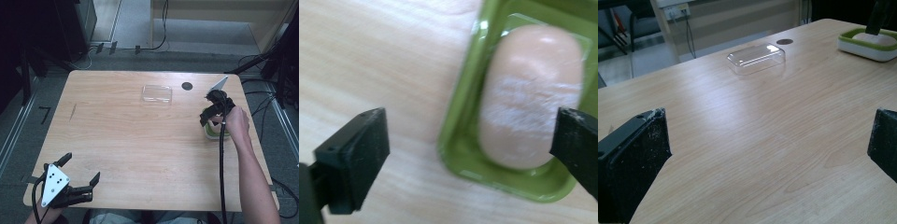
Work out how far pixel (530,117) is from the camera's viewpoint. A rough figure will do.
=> 117 mm.
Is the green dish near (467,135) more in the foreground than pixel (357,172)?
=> No.
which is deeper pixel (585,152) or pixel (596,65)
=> Pixel (596,65).
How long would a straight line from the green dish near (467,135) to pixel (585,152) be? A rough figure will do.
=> 87 mm.
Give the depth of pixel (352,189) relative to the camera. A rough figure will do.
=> 66 mm.
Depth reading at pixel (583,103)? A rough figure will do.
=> 137 mm.
